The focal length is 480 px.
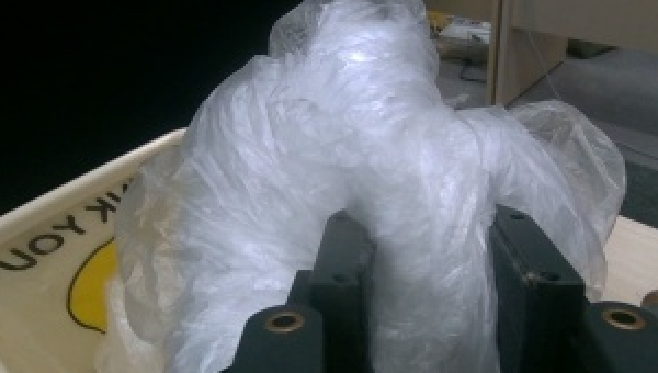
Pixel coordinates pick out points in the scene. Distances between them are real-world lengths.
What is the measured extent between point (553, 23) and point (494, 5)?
0.202 m

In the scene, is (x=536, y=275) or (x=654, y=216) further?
(x=654, y=216)

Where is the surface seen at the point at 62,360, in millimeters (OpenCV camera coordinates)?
(-151, 100, 284)

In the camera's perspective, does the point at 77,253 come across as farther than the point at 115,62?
No

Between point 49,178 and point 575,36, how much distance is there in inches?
59.34

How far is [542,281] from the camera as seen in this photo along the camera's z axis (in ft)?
0.212

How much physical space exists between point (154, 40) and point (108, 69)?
13.7 cm

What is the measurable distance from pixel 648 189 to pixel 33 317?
1526 millimetres

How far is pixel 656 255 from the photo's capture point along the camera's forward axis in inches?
14.02

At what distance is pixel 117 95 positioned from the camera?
123.4 centimetres

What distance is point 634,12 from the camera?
1268 mm

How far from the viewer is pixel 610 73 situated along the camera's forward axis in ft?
6.218

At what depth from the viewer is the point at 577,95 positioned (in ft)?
5.856

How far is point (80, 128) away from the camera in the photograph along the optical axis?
119.4 centimetres

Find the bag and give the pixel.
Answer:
(378,165)

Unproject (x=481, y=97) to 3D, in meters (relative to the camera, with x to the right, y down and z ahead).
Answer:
(0.608, -0.354, 1.860)

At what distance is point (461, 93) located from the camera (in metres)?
1.916
